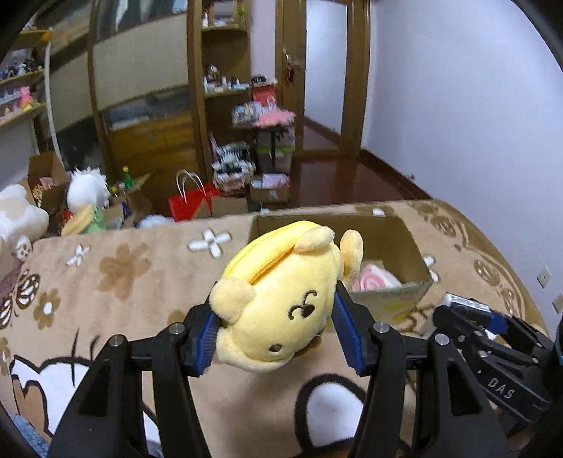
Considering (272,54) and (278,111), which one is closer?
(278,111)

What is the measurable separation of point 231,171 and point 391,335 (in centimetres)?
130.1

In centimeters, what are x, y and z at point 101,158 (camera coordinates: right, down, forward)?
(-126.1, -50.8, 109.4)

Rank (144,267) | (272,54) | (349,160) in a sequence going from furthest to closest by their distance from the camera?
(349,160), (272,54), (144,267)

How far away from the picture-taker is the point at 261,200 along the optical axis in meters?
1.331

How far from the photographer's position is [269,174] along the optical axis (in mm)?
1429

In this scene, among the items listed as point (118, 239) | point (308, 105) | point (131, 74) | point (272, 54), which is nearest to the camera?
point (118, 239)

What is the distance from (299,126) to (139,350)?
2050mm

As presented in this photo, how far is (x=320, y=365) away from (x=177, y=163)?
4.671 ft

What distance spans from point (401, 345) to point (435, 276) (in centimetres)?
39.6

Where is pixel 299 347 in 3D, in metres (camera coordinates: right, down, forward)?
(0.010, 0.059, 0.098)

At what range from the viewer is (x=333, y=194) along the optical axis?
1553 mm

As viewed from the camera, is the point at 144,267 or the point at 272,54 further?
the point at 272,54

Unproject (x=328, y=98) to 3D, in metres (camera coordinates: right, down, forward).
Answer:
(0.465, -1.246, 1.752)

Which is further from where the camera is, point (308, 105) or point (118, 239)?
point (308, 105)

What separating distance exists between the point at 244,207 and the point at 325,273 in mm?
816

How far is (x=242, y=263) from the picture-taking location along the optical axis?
9.8 centimetres

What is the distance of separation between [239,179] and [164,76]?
0.803 meters

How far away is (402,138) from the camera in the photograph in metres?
1.517

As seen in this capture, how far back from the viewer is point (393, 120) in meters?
1.560

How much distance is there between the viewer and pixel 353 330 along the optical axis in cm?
7.8

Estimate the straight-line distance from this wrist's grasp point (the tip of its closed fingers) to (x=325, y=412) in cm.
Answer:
21.4

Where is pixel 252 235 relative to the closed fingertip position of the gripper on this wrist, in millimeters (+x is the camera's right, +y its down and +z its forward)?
(-37, -27, 176)

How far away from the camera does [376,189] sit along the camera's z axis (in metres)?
1.659

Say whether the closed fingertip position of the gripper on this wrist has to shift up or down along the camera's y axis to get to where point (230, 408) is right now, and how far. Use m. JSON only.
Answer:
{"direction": "down", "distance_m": 0.190}

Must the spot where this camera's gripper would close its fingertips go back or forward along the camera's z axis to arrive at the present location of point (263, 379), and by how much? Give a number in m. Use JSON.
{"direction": "forward", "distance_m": 0.107}

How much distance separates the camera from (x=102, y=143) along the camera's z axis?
97.8 cm
